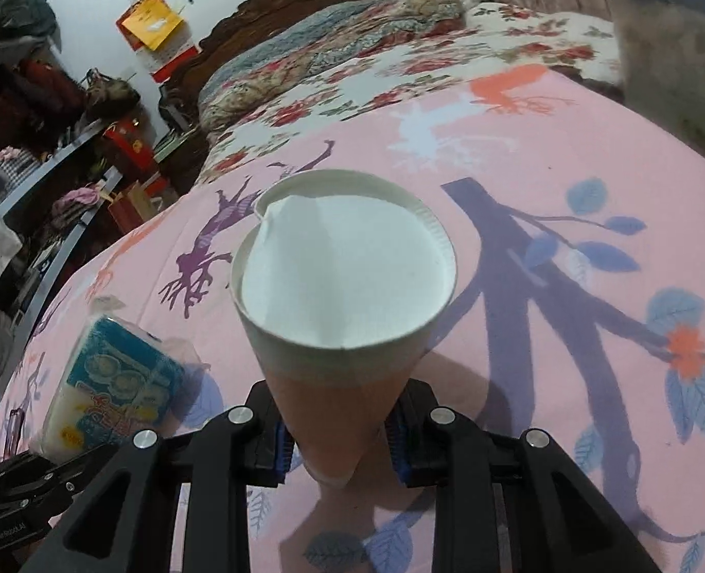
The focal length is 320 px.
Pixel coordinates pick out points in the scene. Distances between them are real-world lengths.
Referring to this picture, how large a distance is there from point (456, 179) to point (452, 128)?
3.88 inches

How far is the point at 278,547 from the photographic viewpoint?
0.318ft

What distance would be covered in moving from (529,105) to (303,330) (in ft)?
1.120

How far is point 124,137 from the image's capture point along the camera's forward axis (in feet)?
4.838

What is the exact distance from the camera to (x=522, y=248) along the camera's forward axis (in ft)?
0.489

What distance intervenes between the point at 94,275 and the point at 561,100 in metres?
0.745

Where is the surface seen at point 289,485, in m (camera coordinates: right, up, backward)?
(-0.026, -0.086, -0.115)

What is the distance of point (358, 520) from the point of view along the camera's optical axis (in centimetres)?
9.8

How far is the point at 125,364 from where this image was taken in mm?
135

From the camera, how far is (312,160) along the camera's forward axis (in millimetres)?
332

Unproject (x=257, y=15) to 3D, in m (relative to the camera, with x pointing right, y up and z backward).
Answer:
(-0.615, 1.811, -1.468)

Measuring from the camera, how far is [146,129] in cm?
175.2

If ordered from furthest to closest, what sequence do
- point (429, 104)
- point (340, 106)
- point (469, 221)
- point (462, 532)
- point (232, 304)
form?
1. point (340, 106)
2. point (429, 104)
3. point (232, 304)
4. point (469, 221)
5. point (462, 532)

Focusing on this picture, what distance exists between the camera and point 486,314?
0.135 metres

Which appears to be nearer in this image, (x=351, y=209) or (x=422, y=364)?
(x=351, y=209)

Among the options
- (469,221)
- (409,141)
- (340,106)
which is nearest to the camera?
(469,221)

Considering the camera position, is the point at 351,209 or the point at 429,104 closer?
the point at 351,209

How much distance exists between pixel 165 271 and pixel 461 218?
0.284 m

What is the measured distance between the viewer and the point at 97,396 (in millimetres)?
124

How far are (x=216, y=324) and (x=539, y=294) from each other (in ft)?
0.632

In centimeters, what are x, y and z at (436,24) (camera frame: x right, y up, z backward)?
(36.7, 109.5, -96.1)

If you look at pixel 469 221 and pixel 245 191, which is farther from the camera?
pixel 245 191

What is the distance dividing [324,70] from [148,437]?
1.404 metres
